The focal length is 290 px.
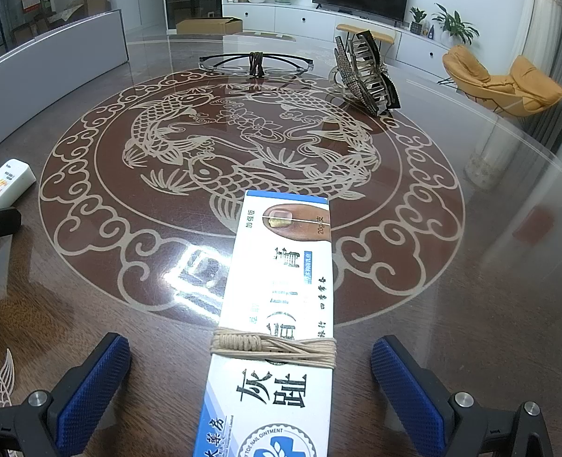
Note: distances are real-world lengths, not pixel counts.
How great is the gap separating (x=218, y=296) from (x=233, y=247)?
0.082 ft

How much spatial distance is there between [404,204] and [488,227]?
7.0 cm

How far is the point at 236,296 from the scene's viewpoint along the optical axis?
0.107 m

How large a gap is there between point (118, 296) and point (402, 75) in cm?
45.7

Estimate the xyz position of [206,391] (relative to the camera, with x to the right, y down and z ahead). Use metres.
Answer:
(-0.023, 0.052, 0.079)

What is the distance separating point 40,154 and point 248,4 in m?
3.224

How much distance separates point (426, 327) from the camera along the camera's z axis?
10.9 centimetres

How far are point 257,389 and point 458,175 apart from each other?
0.209 meters

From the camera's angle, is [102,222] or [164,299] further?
[102,222]

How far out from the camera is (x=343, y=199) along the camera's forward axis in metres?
0.157

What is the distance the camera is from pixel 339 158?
18.4 cm

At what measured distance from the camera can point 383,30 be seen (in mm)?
2171

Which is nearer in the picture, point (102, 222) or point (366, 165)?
point (102, 222)

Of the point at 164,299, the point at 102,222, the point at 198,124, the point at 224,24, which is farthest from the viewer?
the point at 224,24

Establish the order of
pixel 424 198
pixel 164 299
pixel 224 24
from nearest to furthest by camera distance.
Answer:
pixel 164 299 < pixel 424 198 < pixel 224 24

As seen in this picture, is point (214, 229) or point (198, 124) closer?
point (214, 229)

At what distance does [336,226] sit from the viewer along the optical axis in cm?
14.3

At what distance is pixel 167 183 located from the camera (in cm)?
15.4

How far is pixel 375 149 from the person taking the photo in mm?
198

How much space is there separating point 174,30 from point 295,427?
384.9cm

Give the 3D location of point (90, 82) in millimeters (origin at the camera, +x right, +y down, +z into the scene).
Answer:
(-248, -205, 289)

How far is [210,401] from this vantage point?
0.253 feet

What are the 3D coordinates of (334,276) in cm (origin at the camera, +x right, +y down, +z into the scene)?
(2.3, 2.1, 12.3)
